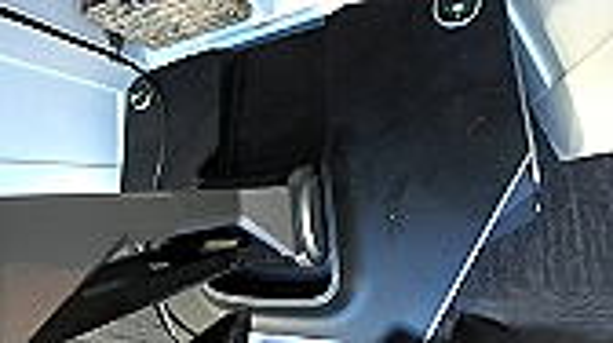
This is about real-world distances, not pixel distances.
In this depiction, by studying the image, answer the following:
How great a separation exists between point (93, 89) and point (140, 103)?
0.235 metres

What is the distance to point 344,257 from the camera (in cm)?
40.0

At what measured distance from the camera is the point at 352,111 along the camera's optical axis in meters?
0.433

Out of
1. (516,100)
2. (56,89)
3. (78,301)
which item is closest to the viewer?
(78,301)

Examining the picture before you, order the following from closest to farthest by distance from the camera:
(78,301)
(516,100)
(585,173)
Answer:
(78,301)
(516,100)
(585,173)

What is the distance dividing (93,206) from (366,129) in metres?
0.330

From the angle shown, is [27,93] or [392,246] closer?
[392,246]

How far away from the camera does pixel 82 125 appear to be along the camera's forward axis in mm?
713

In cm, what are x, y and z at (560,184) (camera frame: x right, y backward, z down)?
(47.1, -56.7, 1.8)

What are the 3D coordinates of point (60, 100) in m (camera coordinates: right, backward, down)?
(-0.512, -0.681, -0.159)

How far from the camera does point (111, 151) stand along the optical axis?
0.761 m

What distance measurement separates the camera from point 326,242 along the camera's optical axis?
1.272 ft

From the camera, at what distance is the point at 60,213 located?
15.8 cm

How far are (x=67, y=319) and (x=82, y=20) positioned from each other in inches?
31.22

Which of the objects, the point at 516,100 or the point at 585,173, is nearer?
the point at 516,100

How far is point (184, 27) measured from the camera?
0.739 metres

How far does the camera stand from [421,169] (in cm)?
38.6

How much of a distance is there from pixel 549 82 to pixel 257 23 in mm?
576

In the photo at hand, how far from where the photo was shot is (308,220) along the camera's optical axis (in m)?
0.353

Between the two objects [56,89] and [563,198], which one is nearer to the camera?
[563,198]

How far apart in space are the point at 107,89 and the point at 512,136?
0.830 m

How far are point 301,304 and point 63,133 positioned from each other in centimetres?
63.6

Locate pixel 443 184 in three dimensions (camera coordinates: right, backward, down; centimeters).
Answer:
(17.1, -37.3, 1.2)
